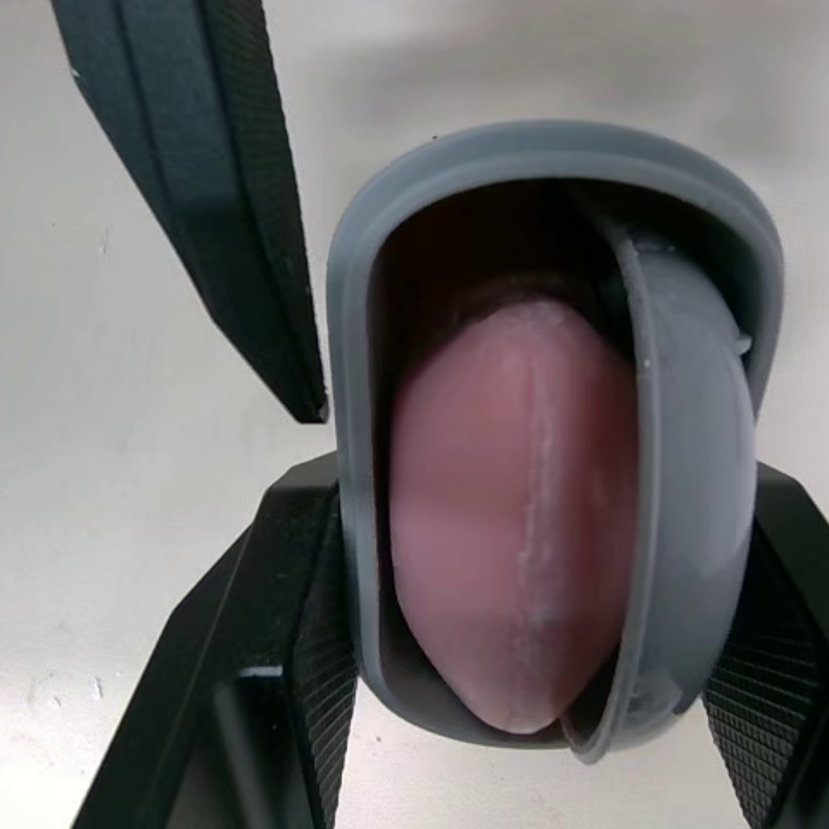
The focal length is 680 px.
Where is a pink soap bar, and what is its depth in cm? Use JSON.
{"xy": [512, 496], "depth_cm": 5.7}
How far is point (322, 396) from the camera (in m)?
0.067
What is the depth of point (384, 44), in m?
0.118
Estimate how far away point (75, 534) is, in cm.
12.0
